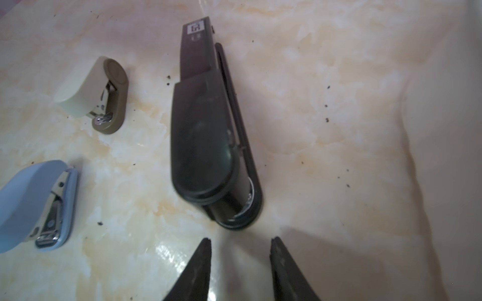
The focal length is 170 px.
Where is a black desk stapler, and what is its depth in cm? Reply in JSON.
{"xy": [213, 168], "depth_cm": 5.9}
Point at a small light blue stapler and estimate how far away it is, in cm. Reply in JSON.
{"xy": [42, 220], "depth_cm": 11.9}
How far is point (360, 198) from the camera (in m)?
0.102
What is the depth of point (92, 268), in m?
0.119
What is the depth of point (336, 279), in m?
0.091
